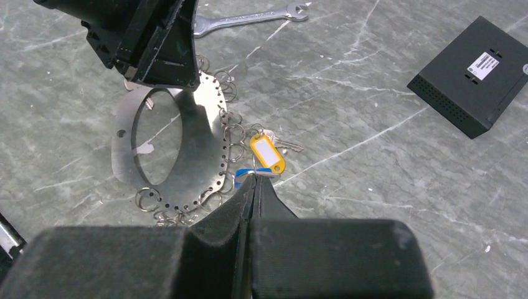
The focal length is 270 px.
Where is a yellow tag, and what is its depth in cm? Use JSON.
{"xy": [268, 156], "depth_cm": 28.6}
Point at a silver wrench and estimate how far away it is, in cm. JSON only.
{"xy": [206, 25], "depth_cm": 34.9}
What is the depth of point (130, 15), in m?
0.185
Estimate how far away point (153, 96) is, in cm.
30.7
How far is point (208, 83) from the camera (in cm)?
31.9
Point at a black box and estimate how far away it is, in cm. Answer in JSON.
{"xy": [472, 80], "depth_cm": 32.5}
